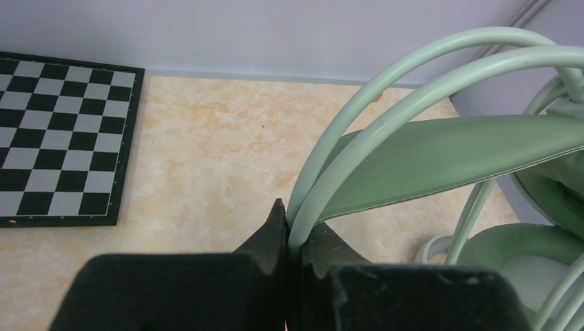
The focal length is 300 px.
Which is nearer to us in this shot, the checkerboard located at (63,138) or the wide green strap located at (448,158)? wide green strap
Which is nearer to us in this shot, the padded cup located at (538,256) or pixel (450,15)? padded cup located at (538,256)
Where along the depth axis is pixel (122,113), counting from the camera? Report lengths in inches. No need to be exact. 20
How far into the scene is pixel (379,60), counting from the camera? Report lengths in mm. 744
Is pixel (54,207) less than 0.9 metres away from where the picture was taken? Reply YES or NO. YES
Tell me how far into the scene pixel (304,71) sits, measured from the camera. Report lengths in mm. 725
